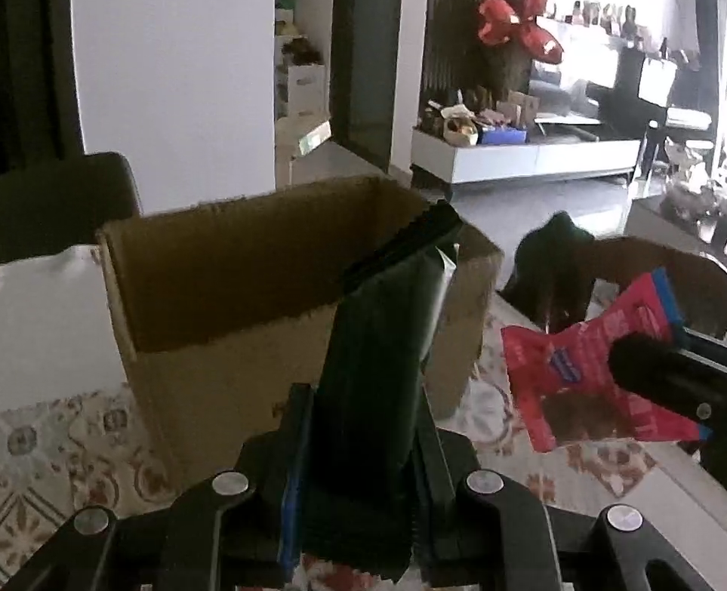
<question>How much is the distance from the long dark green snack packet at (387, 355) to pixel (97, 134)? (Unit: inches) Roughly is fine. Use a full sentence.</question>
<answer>Going straight from the long dark green snack packet at (387, 355) to pixel (97, 134) covers 53 inches.</answer>
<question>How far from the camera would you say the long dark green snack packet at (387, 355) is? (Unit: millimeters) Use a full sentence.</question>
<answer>The long dark green snack packet at (387, 355) is at a depth of 106 millimeters.</answer>
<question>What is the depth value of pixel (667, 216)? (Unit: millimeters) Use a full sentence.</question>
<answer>From the viewpoint of this photo, pixel (667, 216) is 1704 millimeters away.</answer>
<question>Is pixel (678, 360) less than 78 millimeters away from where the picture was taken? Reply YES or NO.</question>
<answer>NO.</answer>
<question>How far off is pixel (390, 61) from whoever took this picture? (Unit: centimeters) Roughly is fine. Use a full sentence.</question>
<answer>The camera is separated from pixel (390, 61) by 268 centimeters.</answer>
